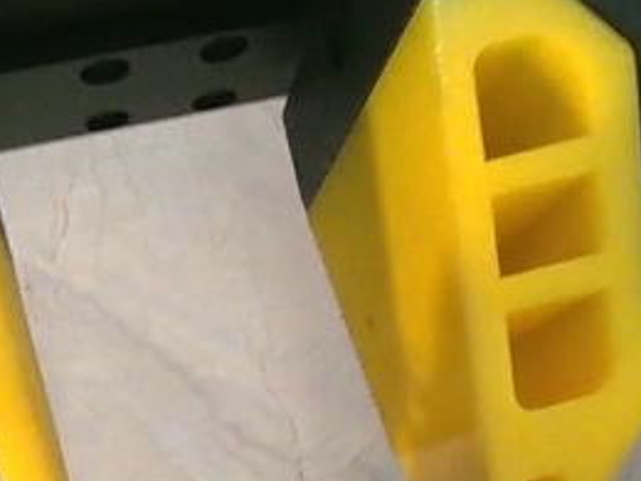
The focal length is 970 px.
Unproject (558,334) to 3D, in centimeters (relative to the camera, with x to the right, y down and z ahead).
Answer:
(2.4, 1.0, 10.1)

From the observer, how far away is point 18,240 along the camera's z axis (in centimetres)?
33.3

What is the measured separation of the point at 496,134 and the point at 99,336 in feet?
0.739

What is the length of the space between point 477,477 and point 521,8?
0.144 feet

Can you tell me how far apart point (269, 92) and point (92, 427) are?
170mm

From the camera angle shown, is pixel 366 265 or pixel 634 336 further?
pixel 366 265

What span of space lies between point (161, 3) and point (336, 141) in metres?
0.027

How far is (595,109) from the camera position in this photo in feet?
0.308

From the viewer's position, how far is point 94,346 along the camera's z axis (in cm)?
30.3

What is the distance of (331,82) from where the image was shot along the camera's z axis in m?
0.122

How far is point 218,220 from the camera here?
0.342 meters

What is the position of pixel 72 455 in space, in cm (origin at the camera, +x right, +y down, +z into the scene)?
(-7.3, 6.3, 27.5)

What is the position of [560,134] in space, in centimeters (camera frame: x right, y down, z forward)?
(2.3, -1.0, 9.8)

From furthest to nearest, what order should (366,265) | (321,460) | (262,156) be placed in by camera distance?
(262,156) → (321,460) → (366,265)

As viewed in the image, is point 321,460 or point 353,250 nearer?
point 353,250

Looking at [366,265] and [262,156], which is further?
[262,156]

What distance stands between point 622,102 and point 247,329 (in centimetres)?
22.5

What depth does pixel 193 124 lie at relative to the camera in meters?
0.377

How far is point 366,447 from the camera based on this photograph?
280 mm

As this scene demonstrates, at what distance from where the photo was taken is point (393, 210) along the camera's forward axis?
10.7 cm

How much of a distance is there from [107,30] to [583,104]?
57 millimetres

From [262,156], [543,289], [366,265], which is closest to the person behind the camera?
[543,289]

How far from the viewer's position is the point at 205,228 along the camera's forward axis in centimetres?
34.0
